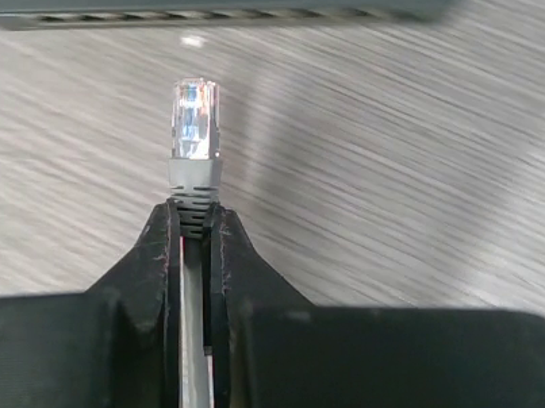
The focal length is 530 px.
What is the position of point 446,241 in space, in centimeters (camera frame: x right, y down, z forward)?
(5.5, 1.1, 17.8)

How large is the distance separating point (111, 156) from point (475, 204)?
0.407 ft

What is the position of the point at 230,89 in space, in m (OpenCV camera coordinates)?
(-0.015, -0.040, 0.181)

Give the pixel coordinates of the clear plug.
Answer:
[195, 124]

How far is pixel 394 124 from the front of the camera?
17.6 centimetres

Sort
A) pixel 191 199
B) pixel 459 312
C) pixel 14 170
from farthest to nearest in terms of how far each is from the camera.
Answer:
pixel 14 170
pixel 191 199
pixel 459 312

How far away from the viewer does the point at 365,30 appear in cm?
17.4

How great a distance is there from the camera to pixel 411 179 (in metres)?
0.18

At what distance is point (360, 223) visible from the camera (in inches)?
7.10

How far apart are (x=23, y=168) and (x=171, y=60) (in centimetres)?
7.1

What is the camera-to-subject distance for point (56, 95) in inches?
7.41

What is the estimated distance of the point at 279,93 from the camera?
0.588 feet

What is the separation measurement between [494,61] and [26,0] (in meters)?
0.15

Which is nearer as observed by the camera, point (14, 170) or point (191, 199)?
point (191, 199)

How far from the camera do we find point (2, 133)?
0.630 ft

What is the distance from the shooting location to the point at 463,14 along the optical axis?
0.560 feet

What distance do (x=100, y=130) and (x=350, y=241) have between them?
0.10 m

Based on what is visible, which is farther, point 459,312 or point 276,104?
point 276,104
